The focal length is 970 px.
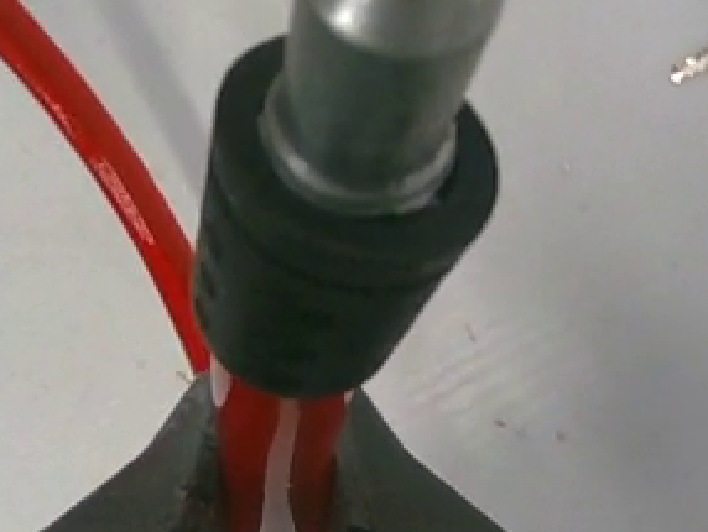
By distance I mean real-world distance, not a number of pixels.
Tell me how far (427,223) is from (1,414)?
0.275m

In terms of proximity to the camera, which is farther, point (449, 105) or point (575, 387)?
point (575, 387)

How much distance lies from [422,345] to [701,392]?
77 millimetres

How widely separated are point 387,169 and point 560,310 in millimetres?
219

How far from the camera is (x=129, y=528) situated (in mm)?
85

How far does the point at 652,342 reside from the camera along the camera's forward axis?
10.65 inches

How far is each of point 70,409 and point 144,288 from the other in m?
0.046

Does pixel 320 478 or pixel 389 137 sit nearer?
pixel 389 137

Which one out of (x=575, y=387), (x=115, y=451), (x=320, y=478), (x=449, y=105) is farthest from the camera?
(x=115, y=451)

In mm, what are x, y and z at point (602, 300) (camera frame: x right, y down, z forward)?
(69, 10, 276)

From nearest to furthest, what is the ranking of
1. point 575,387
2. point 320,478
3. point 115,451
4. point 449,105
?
point 449,105, point 320,478, point 575,387, point 115,451

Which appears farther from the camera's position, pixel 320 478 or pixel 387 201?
pixel 320 478

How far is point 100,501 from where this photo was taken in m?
0.092

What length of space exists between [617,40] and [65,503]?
22.1 cm

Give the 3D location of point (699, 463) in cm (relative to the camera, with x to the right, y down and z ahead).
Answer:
(9.2, 5.3, 26.3)

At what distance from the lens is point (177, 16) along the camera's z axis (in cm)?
32.2

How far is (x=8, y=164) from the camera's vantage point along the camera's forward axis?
12.88 inches

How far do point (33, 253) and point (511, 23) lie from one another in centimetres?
17.2

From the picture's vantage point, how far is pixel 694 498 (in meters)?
0.261

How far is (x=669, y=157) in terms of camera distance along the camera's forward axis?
0.913ft

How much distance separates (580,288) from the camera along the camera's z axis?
27.7 cm

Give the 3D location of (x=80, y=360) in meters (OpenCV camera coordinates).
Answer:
(-0.089, 0.031, 0.309)

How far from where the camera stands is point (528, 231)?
0.283m
